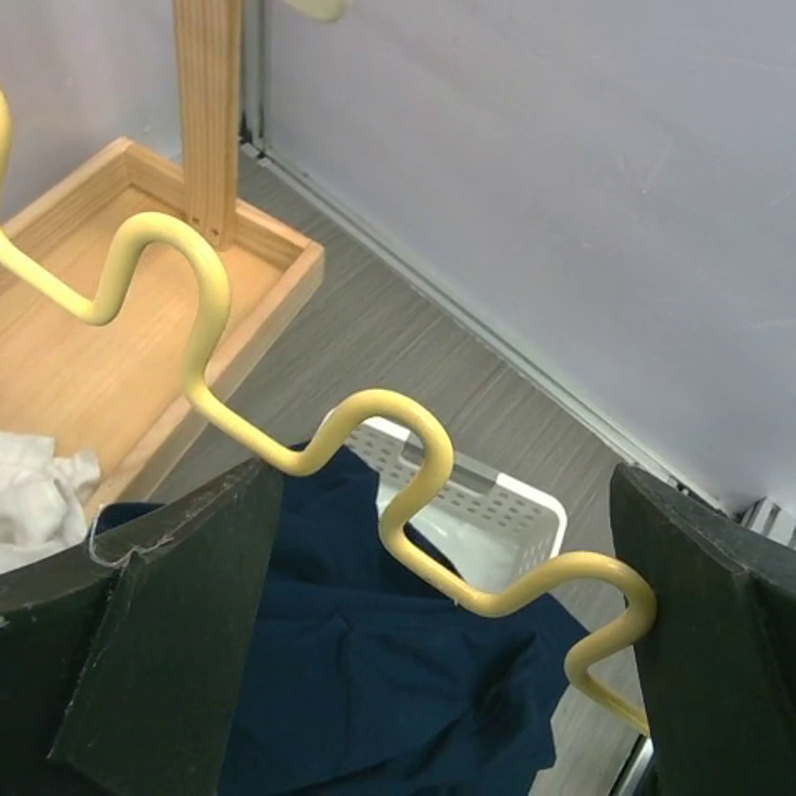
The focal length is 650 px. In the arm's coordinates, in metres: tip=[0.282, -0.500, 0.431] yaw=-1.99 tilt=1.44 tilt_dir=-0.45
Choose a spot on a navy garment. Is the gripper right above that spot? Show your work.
Navy garment: at (382, 692)
Spot straight below the gripper: (344, 653)
Error right in the picture ≈ 0.024 m
Error up in the picture ≈ -0.015 m
Picture right, in the arm's axes = (cos(yaw), sin(yaw)) = (cos(-1.99), sin(-1.99)) = (-0.407, -0.913)
Picture up, in the arm's axes = (-sin(yaw), cos(yaw)) = (0.913, -0.407)
Move = error right × picture right + error up × picture up = 0.024 × (-0.407, -0.913) + (-0.015) × (0.913, -0.407) = (-0.023, -0.016) m
New position = tip + move = (0.282, -0.500) + (-0.023, -0.016) = (0.259, -0.516) m
Distance to move = √((-0.023)² + (-0.016)²) = 0.028 m
Lined up (within 0.02 m)? 0.028 ≥ 0.02, so no
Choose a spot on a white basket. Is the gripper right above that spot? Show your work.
White basket: at (496, 526)
Spot straight below the gripper: (344, 653)
Error right in the picture ≈ 0.137 m
Error up in the picture ≈ 0.143 m
Picture right, in the arm's axes = (cos(yaw), sin(yaw)) = (cos(-1.99), sin(-1.99)) = (-0.407, -0.913)
Picture up, in the arm's axes = (-sin(yaw), cos(yaw)) = (0.913, -0.407)
Move = error right × picture right + error up × picture up = 0.137 × (-0.407, -0.913) + 0.143 × (0.913, -0.407) = (0.075, -0.183) m
New position = tip + move = (0.282, -0.500) + (0.075, -0.183) = (0.357, -0.683) m
Distance to move = √(0.075² + (-0.183)²) = 0.198 m
Lined up (within 0.02 m)? 0.198 ≥ 0.02, so no
